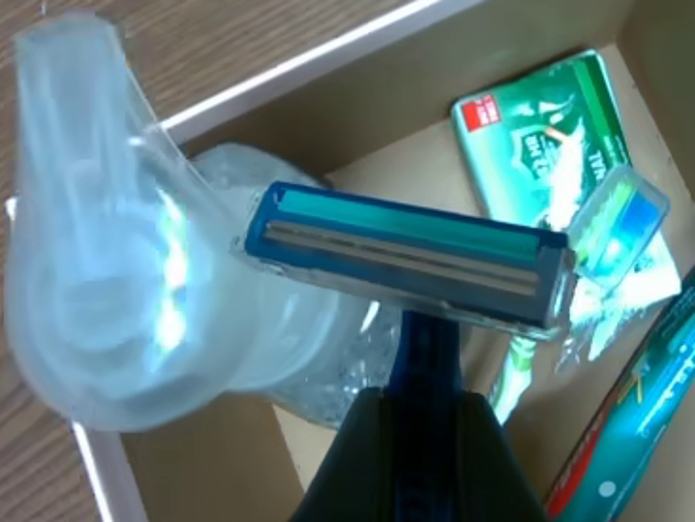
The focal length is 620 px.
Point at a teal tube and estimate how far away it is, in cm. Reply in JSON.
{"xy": [608, 460], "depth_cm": 20.0}
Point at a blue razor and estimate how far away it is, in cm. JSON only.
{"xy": [469, 270], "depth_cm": 7.3}
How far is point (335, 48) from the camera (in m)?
0.15
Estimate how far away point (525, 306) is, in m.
0.07
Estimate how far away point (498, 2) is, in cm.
15.3
